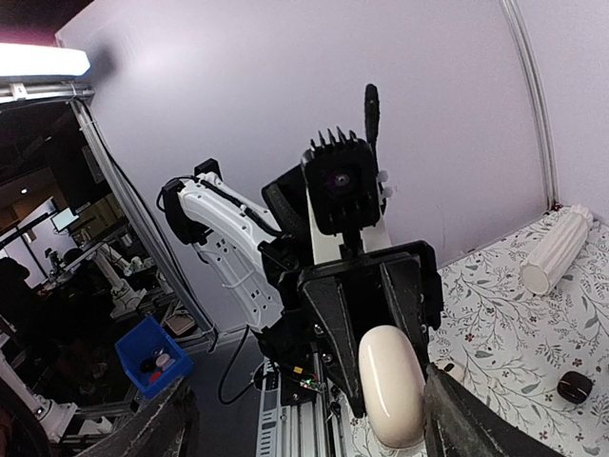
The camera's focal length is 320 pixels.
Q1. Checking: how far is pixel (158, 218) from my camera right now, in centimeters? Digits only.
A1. 72.7

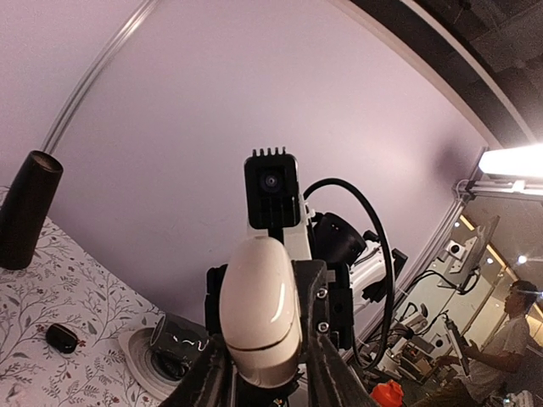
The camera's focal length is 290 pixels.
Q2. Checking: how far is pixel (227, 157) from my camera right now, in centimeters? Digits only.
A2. 67.8

